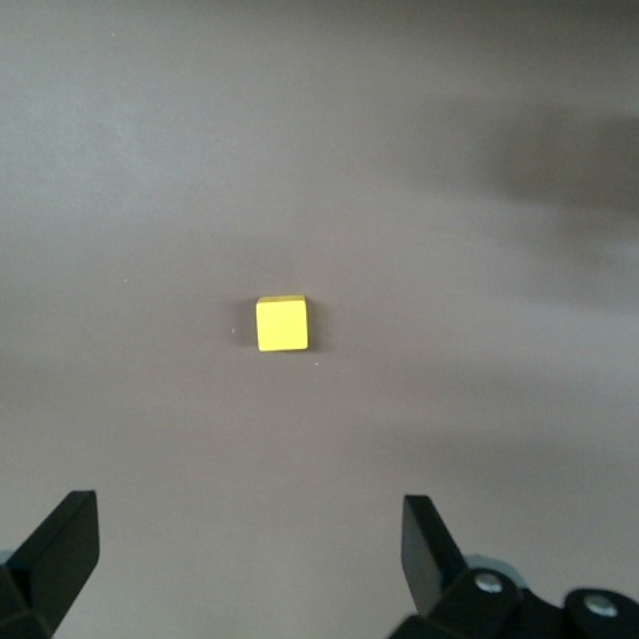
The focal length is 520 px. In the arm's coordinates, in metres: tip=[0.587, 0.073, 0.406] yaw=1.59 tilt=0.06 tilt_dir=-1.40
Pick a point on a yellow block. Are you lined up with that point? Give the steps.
Yellow block: at (281, 316)
Spot straight below the gripper: (297, 334)
Gap right in the image ≈ -0.016 m
Gap up in the image ≈ 0.018 m
Image right, in the arm's axes = (cos(yaw), sin(yaw)) = (cos(1.59), sin(1.59)) = (-0.019, 1.000)
Image up, in the arm's axes = (-sin(yaw), cos(yaw)) = (-1.000, -0.019)
Move = gap right * image right + gap up * image up = -0.016 * (-0.019, 1.000) + 0.018 * (-1.000, -0.019) = (-0.018, -0.016) m
New position = tip + move = (0.587, 0.073) + (-0.018, -0.016) = (0.569, 0.057) m
Distance to move = sqrt((-0.018)^2 + (-0.016)^2) = 0.024 m
Lined up (within 0.02 m)? 0.024 >= 0.02, so no
